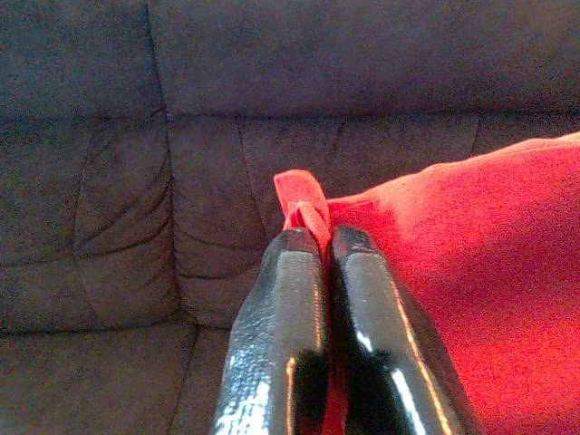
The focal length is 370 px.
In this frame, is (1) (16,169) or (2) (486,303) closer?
(2) (486,303)

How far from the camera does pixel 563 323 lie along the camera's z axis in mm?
96

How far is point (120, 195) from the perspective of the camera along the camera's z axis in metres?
0.497

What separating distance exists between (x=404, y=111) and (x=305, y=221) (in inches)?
15.70

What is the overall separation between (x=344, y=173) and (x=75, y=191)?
1.170 ft

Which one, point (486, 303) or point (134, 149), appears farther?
point (134, 149)

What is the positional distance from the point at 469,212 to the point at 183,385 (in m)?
0.534

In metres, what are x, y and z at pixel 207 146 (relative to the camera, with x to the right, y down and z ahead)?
(-0.111, -0.092, 0.483)

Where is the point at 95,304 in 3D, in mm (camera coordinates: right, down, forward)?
(-306, 137, 570)

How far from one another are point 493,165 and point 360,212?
0.039 m

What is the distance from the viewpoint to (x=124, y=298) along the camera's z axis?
57.0 cm

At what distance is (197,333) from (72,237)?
24.1cm

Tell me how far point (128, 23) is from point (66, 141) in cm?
17.3

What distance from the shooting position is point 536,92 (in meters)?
0.433

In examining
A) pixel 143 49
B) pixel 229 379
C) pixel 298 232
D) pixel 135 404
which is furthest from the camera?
pixel 135 404

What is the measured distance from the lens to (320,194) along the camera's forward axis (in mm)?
101

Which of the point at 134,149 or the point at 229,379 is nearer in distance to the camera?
the point at 229,379

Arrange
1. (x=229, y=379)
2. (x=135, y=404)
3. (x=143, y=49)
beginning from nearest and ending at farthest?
1. (x=229, y=379)
2. (x=143, y=49)
3. (x=135, y=404)

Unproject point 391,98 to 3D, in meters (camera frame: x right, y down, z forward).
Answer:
(0.115, -0.139, 0.434)

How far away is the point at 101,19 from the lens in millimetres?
398

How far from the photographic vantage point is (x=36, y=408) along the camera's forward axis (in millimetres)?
505

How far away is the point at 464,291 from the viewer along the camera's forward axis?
9.9cm

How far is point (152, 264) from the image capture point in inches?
21.83
